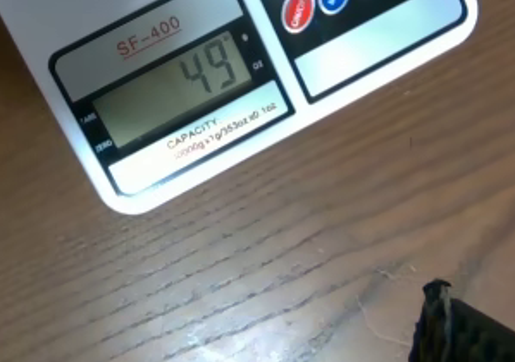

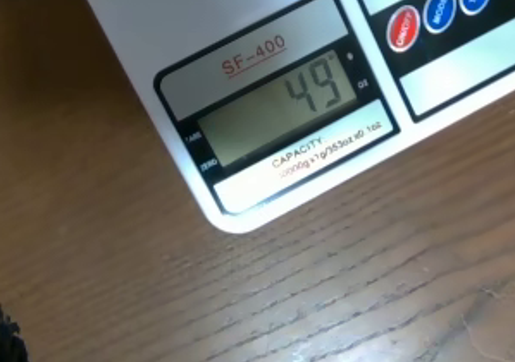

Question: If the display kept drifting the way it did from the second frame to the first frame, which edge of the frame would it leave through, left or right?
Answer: Left

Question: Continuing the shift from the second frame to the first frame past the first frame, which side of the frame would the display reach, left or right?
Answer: Left

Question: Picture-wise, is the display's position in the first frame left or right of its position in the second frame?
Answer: Left

